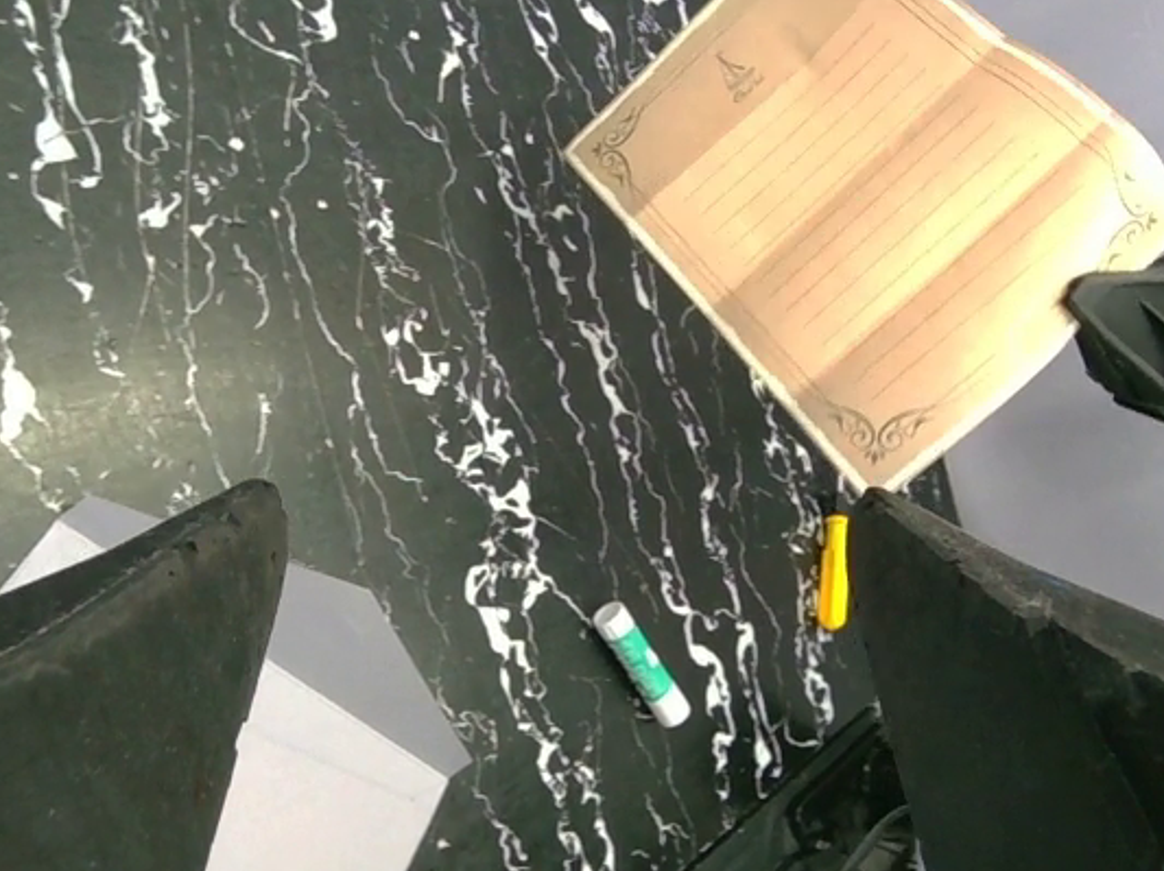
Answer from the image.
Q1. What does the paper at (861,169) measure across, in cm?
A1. 22.4 centimeters

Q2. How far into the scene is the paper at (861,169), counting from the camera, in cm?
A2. 42.0 centimeters

